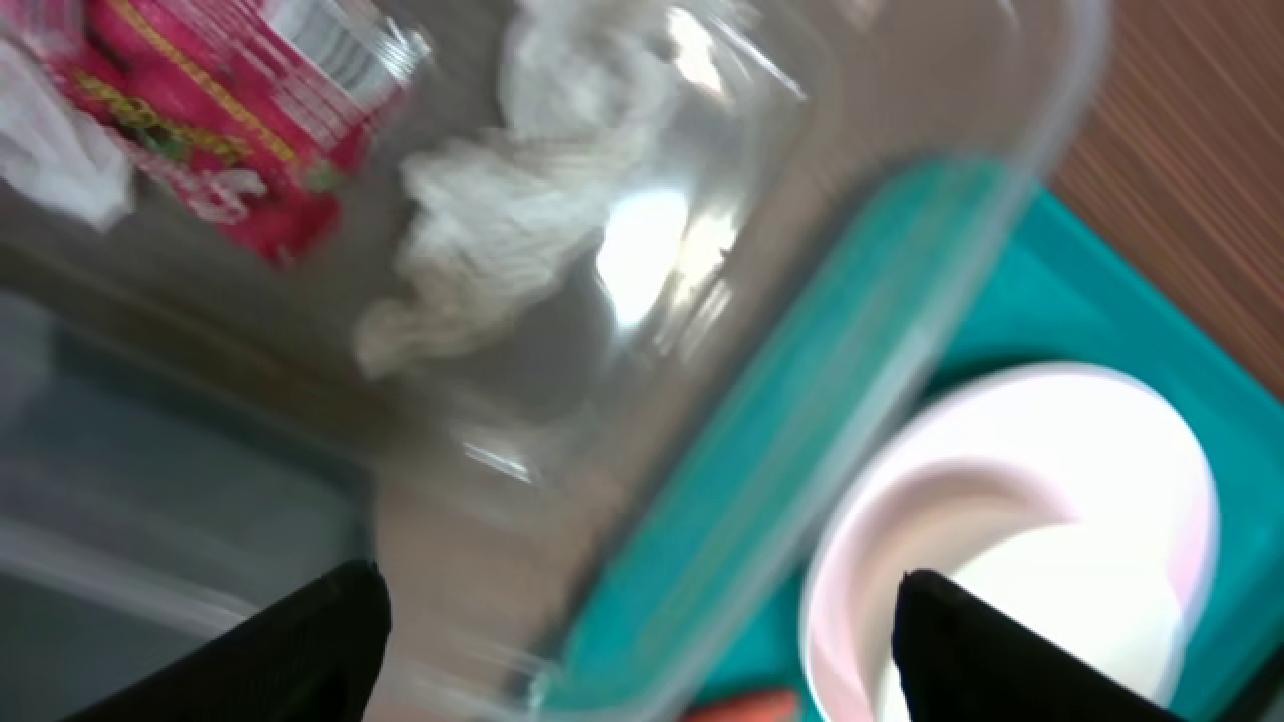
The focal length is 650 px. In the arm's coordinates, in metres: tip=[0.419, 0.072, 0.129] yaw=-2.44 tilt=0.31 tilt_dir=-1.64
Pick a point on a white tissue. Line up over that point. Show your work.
White tissue: at (65, 163)
Going straight down, the gripper lands at: (557, 372)
Error right in the image: about -0.121 m
Error up in the image: about 0.064 m
Image right, in the arm's axes = (cos(yaw), sin(yaw)) = (cos(-2.44), sin(-2.44)) = (-0.764, -0.645)
Image up, in the arm's axes = (-sin(yaw), cos(yaw)) = (0.645, -0.764)
Move = error right * image right + error up * image up = -0.121 * (-0.764, -0.645) + 0.064 * (0.645, -0.764) = (0.134, 0.029) m
Target = tip + move = (0.419, 0.072) + (0.134, 0.029) = (0.553, 0.101) m
Distance to move = sqrt(0.134^2 + 0.029^2) = 0.137 m
Lined up already (within 0.02 m)? 0.137 >= 0.02, so no
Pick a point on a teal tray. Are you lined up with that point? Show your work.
Teal tray: at (1068, 303)
Going straight down, the gripper lands at: (557, 372)
Error right in the image: about 0.200 m
Error up in the image: about 0.020 m
Image right, in the arm's axes = (cos(yaw), sin(yaw)) = (cos(-2.44), sin(-2.44)) = (-0.764, -0.645)
Image up, in the arm's axes = (-sin(yaw), cos(yaw)) = (0.645, -0.764)
Move = error right * image right + error up * image up = 0.200 * (-0.764, -0.645) + 0.020 * (0.645, -0.764) = (-0.140, -0.144) m
Target = tip + move = (0.419, 0.072) + (-0.140, -0.144) = (0.279, -0.072) m
Distance to move = sqrt((-0.140)^2 + (-0.144)^2) = 0.201 m
Lined up (within 0.02 m)? 0.201 >= 0.02, so no
